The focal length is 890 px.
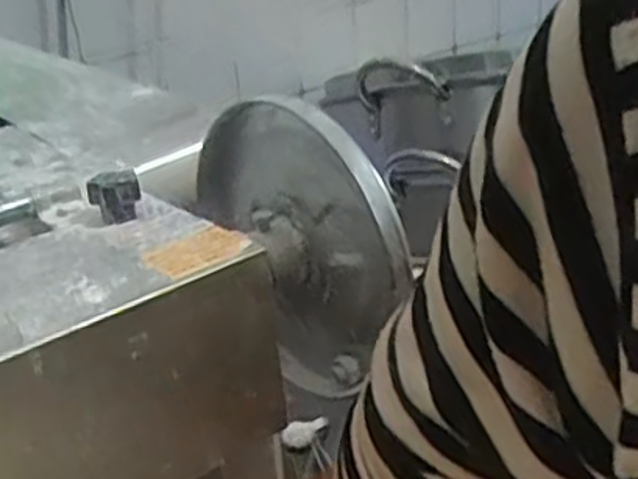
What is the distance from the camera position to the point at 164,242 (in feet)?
1.25

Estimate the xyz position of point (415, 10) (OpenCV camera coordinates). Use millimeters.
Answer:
(135, -321, 1255)

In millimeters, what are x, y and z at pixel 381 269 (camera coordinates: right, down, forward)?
(27, 13, 392)

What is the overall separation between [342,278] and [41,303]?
0.14m

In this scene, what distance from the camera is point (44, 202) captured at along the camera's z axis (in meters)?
0.42

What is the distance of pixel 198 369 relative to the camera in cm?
36.3

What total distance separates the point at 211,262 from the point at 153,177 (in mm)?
193

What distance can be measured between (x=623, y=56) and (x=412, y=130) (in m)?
0.68

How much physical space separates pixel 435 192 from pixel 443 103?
0.09m

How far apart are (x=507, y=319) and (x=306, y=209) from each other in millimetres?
168

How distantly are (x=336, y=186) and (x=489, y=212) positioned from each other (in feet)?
0.47

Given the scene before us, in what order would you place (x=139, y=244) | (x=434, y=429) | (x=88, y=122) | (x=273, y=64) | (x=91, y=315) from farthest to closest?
(x=273, y=64) > (x=88, y=122) > (x=139, y=244) > (x=91, y=315) > (x=434, y=429)

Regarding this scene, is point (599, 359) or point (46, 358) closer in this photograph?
point (599, 359)

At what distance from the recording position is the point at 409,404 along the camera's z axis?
0.30 metres

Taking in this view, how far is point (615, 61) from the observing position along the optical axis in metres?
0.22

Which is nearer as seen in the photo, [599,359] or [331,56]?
[599,359]

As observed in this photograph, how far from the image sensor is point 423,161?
2.897ft

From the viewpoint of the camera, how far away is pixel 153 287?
0.34 metres

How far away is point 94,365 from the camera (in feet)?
1.08

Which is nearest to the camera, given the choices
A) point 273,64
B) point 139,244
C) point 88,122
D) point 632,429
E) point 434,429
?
point 632,429

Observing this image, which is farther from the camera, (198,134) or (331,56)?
(331,56)

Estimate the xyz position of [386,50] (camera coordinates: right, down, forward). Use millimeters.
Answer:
(93, -263, 1247)

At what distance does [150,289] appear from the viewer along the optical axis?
1.128ft
